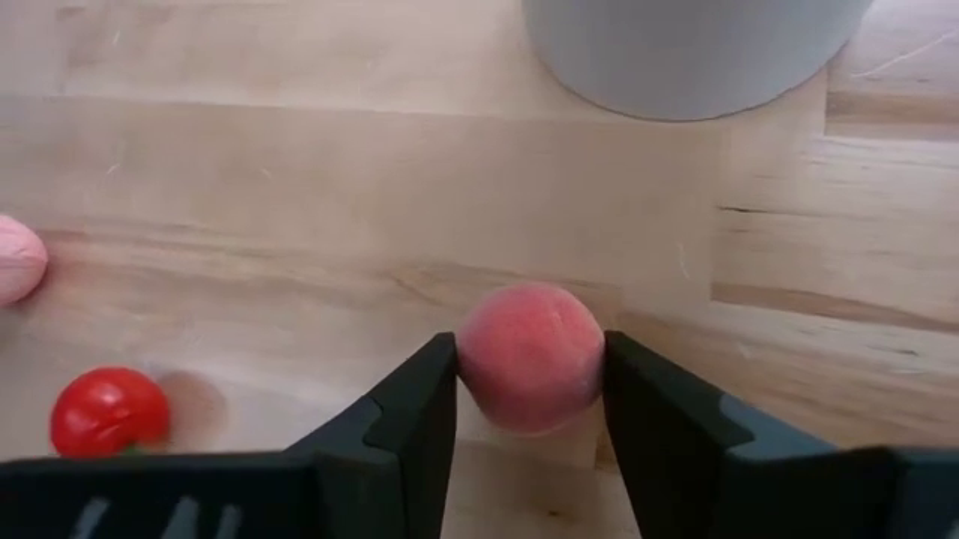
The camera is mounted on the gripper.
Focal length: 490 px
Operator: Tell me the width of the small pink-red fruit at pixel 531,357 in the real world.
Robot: roughly 0.030 meters
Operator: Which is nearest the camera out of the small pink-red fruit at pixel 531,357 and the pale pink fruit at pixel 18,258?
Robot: I'd say the small pink-red fruit.
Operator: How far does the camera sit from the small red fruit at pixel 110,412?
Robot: 0.127 meters.
